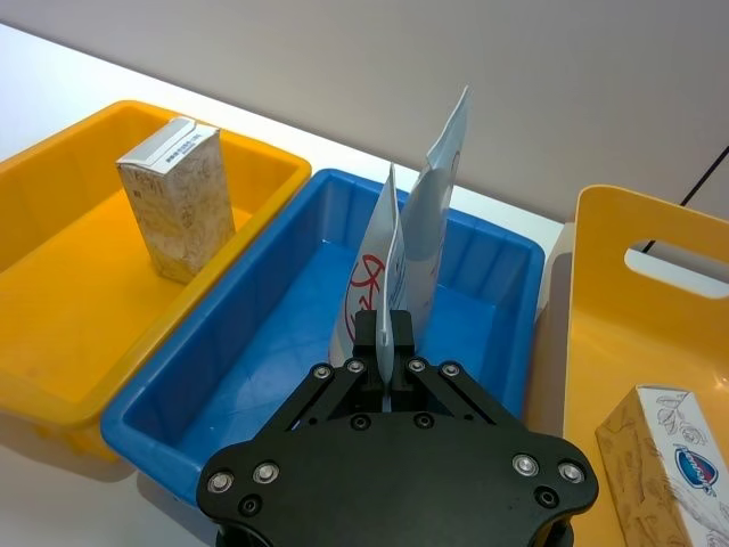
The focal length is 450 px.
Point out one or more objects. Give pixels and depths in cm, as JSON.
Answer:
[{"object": "blue bin", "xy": [252, 377], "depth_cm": 28.6}]

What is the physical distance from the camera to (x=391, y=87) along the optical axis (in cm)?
44.2

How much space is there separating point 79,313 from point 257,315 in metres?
0.12

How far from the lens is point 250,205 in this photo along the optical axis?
38.3cm

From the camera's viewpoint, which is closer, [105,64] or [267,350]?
[267,350]

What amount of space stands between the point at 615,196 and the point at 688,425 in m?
0.14

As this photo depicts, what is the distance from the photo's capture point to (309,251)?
34.7cm

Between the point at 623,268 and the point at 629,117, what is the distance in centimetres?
14.1

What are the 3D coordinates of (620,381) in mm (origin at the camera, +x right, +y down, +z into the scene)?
(183, 79, 320)

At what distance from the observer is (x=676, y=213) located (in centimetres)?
27.3

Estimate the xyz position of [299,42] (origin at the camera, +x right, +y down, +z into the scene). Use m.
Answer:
(-0.068, -0.230, 0.448)

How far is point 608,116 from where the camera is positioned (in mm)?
374

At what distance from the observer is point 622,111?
1.201 ft

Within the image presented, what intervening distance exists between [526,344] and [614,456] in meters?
0.09

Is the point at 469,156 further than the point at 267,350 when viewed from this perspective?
Yes

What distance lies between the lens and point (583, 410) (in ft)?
1.00

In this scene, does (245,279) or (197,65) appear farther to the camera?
(197,65)

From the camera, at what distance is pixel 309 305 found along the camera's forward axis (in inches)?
12.89
